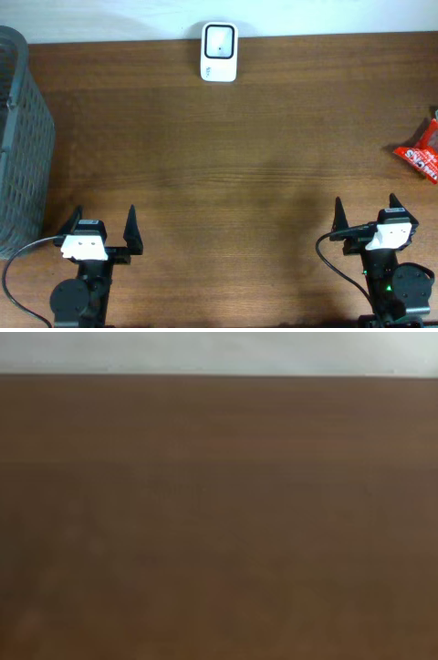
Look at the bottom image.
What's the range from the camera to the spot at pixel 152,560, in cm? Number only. 40.9
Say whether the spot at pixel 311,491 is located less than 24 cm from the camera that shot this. no
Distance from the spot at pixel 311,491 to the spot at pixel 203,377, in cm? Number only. 20.9
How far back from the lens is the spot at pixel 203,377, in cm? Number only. 62.9
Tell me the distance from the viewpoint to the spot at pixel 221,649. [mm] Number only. 345
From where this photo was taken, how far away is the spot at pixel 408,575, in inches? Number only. 15.0
